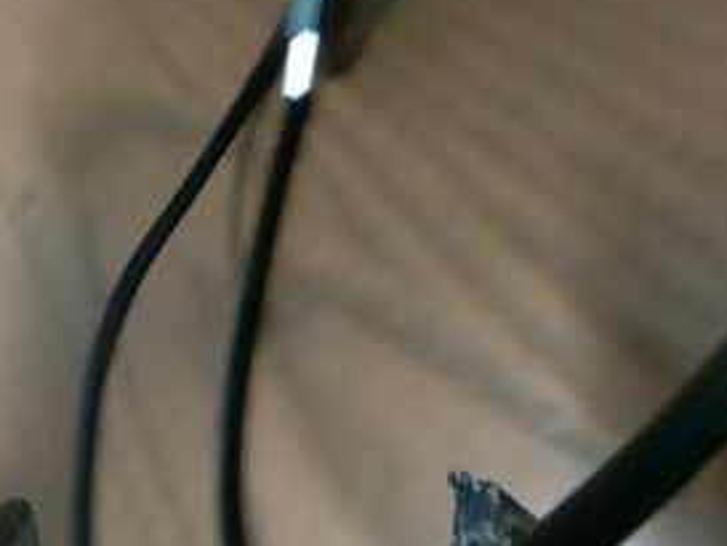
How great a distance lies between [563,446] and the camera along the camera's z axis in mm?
132

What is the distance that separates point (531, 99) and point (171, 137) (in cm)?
10.3

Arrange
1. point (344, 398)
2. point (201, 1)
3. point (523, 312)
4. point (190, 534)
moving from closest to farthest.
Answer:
point (523, 312)
point (344, 398)
point (190, 534)
point (201, 1)

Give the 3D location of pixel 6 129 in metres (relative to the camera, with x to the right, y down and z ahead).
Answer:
(-0.125, -0.051, 0.288)

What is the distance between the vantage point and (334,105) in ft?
0.57

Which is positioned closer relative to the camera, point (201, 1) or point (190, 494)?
point (190, 494)

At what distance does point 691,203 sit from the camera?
0.407ft

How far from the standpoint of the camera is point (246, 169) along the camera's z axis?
191mm

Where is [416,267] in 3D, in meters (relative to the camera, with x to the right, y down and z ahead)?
(0.009, -0.001, 0.155)

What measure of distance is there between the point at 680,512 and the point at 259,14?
0.13 meters

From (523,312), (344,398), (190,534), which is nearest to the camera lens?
(523,312)

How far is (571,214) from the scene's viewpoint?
0.446 feet

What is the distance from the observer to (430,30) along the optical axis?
160 mm

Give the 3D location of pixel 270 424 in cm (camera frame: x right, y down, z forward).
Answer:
(-1.9, 3.1, 17.5)

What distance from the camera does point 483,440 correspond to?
14.1 cm

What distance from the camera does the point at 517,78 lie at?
0.477 ft

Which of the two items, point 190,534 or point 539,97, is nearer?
point 539,97

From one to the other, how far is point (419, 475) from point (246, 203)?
0.07 m

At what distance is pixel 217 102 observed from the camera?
0.20 m

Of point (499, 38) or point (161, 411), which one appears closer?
point (499, 38)

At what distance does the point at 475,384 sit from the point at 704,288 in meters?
0.04

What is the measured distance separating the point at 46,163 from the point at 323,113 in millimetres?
126

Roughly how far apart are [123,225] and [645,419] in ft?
0.48
